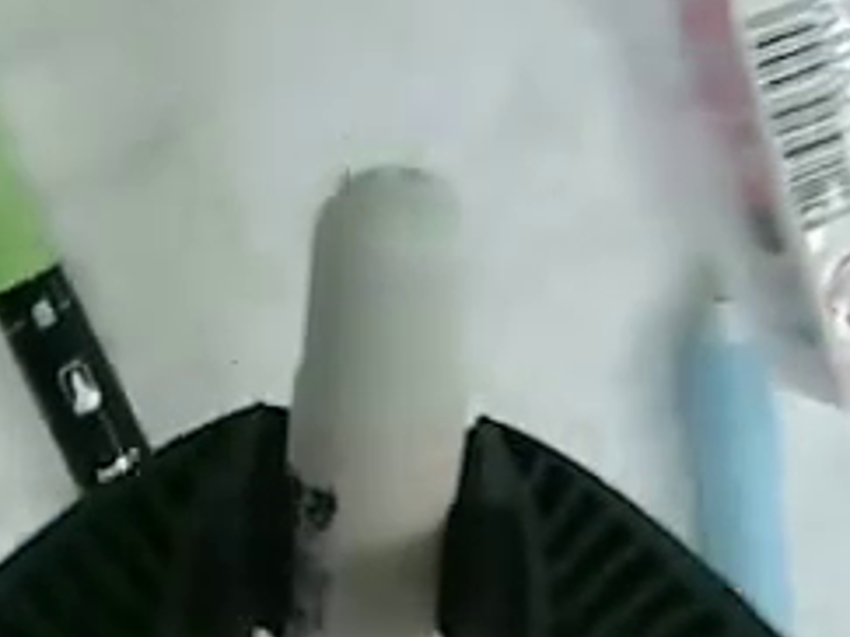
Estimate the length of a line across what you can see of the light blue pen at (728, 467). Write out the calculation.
True size: about 1.2 cm
Endpoints: (689, 472), (783, 461)
Apparent size = sqrt((783 - 689)^2 + (472 - 461)^2) = 95 px
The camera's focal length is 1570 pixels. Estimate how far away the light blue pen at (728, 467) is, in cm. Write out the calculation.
Distance = focal length * true size / apparent size = 1570 * 1.2 / 95 = 19.8 cm
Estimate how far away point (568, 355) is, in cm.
20.6
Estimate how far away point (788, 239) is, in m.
0.201
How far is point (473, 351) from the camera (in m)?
0.203
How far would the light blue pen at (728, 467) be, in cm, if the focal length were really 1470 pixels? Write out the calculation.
Distance = focal length * true size / apparent size = 1470 * 1.2 / 95 = 18.6 cm
